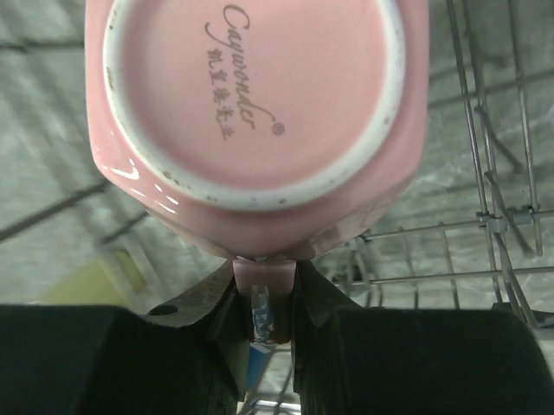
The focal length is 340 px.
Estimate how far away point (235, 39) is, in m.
0.065
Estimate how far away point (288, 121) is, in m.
0.065
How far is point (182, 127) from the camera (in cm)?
6.4
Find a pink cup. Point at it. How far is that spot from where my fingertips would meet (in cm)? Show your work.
Where the fingertips would meet: at (271, 247), depth: about 14.9 cm
Pink cup: at (260, 123), depth: about 6.5 cm
Forward = object depth - fingertip depth = 6.5 - 14.9 = -8.4 cm
Right of the fingertips: about 0.1 cm
Down from the fingertips: about -3.4 cm
Distance = sqrt(forward^2 + right^2 + down^2) = sqrt((-8.4)^2 + 0.1^2 + (-3.4)^2) = 9.1 cm
